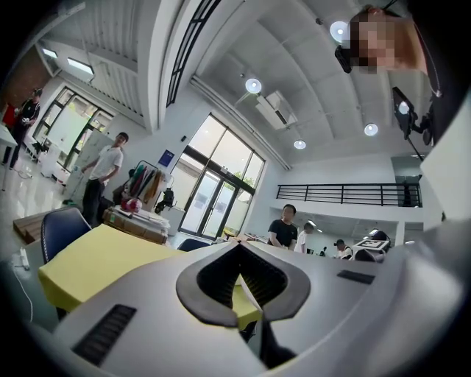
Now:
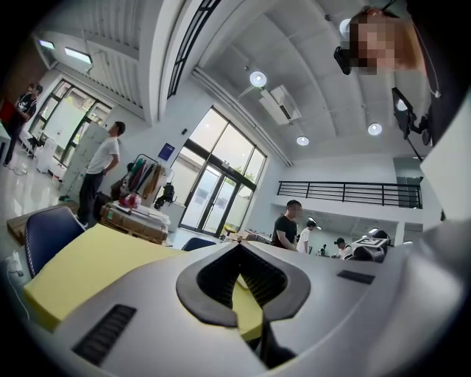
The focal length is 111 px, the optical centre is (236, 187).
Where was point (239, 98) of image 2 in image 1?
[236, 104]
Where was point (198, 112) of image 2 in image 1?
[196, 119]
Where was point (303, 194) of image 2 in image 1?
[302, 197]
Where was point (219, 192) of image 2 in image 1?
[218, 197]
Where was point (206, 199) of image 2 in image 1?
[205, 204]
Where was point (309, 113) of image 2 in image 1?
[305, 117]
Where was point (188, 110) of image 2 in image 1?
[186, 118]
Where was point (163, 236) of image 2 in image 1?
[163, 239]
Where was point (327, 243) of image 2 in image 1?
[327, 245]
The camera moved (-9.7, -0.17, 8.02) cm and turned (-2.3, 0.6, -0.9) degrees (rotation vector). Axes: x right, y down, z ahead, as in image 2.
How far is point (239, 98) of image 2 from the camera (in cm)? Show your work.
Same point in image 1: (236, 104)
Lens distortion: too large to triangulate
Depth by eye ≈ 359.8 cm
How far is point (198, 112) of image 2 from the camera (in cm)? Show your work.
Same point in image 1: (196, 119)
Lens distortion: too large to triangulate
Depth by eye ≈ 323.5 cm
